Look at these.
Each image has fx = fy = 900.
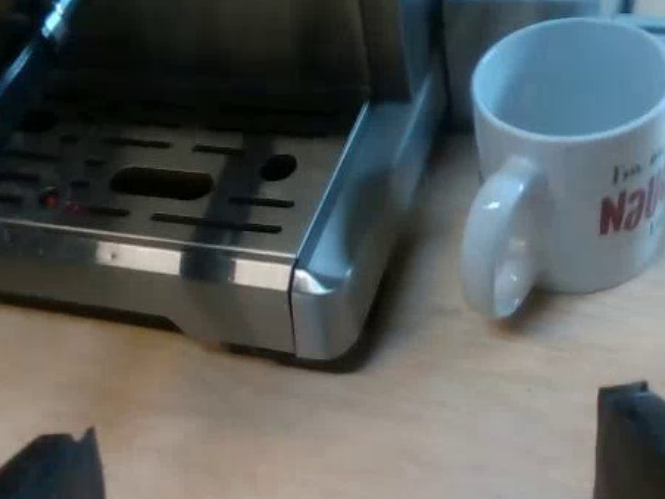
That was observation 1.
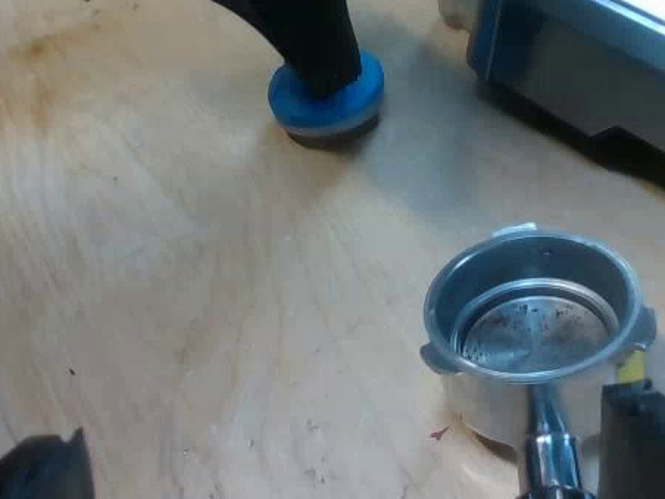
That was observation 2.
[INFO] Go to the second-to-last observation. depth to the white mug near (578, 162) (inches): 14
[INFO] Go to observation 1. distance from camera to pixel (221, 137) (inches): 18
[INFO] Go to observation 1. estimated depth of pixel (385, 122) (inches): 17
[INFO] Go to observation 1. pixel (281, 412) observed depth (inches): 16
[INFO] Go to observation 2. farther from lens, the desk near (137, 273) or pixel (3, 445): desk near (137, 273)
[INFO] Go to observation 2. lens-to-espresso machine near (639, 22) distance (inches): 12
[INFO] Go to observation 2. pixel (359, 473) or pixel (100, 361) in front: pixel (359, 473)
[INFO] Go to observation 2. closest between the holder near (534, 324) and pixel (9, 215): holder near (534, 324)
